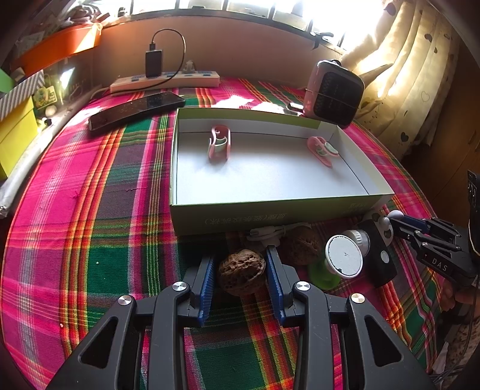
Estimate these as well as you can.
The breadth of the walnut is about 3.0 cm.
